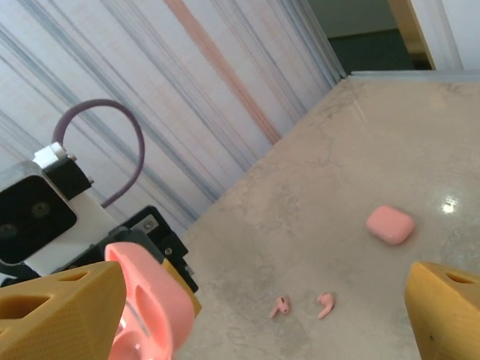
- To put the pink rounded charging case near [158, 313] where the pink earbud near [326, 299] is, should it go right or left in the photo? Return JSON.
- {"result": "right"}
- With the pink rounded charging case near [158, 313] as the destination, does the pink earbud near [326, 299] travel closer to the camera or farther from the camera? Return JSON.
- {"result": "closer"}
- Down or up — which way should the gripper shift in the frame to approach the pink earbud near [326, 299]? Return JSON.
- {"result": "down"}
